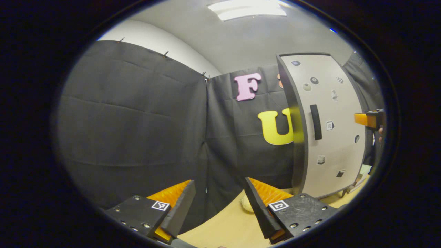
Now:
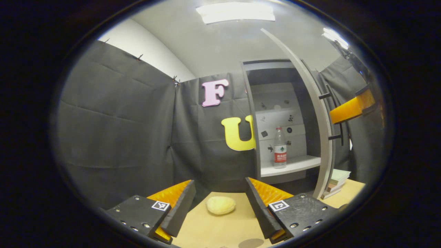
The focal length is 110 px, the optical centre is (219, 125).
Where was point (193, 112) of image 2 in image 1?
[227, 106]
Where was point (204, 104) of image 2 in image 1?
[238, 98]
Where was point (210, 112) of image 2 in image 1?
[245, 106]
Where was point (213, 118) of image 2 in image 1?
[249, 112]
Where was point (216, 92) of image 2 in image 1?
[249, 85]
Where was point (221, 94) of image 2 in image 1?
[255, 88]
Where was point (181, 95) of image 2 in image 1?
[213, 90]
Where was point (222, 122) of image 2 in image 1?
[259, 115]
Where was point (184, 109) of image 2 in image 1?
[215, 105]
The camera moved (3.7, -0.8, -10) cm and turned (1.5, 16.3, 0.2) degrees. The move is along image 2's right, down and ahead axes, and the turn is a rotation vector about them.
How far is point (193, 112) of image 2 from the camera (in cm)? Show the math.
In image 1: (227, 106)
Lens distortion: small
Corrected for the turn = (227, 106) rotated by (-1.5, -16.3, -0.2) degrees = (195, 109)
Shift in y = 109 - 112 = -3 px, too small to triangulate
Estimated depth: about 110.2 cm
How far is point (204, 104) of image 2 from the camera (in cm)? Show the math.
In image 1: (238, 98)
Lens distortion: small
Corrected for the turn = (238, 98) rotated by (-1.5, -16.3, -0.2) degrees = (206, 101)
Shift in y = 101 - 104 = -3 px, too small to triangulate
Estimated depth: about 110.5 cm
